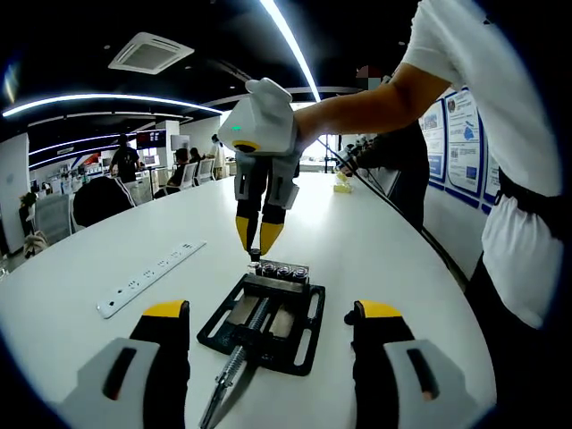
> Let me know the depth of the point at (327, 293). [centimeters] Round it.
about 27 cm
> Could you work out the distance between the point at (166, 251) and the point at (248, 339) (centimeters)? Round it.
about 33 cm
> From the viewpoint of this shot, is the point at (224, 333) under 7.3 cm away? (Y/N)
N
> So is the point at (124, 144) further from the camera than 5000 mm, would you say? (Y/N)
N
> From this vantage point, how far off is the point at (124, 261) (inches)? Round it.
about 13 in
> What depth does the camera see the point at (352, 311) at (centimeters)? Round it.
about 21 cm
